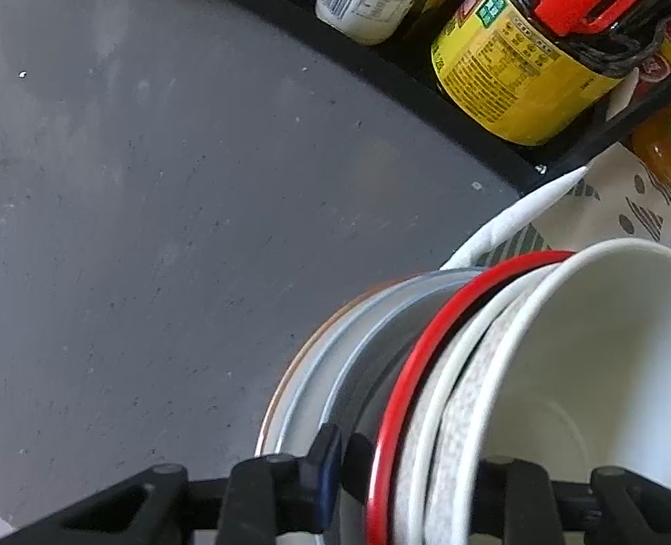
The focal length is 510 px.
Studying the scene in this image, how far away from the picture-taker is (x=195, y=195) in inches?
9.76

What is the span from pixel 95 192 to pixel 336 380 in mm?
152

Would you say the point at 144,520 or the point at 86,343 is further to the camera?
the point at 86,343

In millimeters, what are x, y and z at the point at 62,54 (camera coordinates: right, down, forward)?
(-160, -128, 248)

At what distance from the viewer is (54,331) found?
20.4 centimetres

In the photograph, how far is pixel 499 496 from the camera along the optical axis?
0.308ft

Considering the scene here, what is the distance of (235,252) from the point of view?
0.805 ft

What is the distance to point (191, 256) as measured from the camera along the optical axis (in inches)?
9.34

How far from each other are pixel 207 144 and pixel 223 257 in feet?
0.208

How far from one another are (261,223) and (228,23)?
0.464 feet

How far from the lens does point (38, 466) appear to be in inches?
7.17

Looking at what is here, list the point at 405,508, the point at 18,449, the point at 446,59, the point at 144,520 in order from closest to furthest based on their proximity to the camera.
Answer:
1. the point at 144,520
2. the point at 405,508
3. the point at 18,449
4. the point at 446,59

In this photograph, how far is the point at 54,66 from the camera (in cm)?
24.4

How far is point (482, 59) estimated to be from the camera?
26.0 centimetres

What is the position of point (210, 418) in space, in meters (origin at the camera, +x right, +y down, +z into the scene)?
(-0.056, 0.063, 0.215)

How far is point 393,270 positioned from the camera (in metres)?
0.271

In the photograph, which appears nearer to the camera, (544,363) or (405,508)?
(405,508)

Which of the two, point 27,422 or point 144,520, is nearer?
point 144,520

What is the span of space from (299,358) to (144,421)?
0.077 m

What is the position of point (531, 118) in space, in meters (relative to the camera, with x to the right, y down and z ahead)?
(0.111, -0.091, 0.272)

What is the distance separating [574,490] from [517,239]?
22.9cm

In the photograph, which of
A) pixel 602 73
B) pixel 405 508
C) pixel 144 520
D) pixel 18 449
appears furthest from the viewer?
pixel 602 73

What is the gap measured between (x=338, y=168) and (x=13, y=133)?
18.2 centimetres
